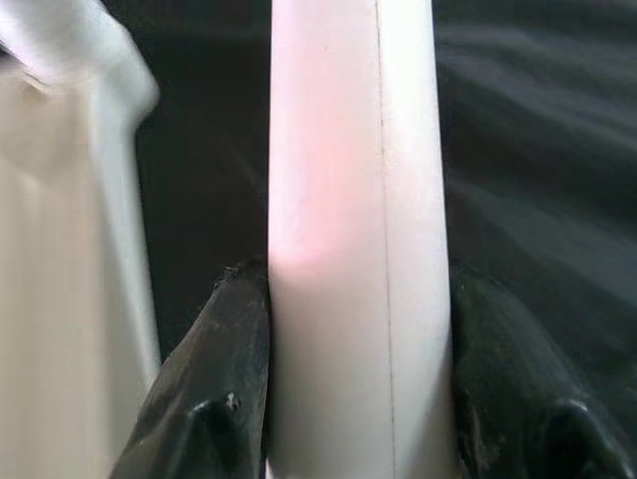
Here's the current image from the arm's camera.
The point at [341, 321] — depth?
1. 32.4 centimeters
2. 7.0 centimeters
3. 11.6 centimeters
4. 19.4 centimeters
2. 7.0 centimeters
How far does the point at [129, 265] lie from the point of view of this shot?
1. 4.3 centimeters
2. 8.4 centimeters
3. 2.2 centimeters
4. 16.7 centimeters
4. 16.7 centimeters
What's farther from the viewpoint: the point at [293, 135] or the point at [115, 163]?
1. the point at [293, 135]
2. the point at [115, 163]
2. the point at [115, 163]
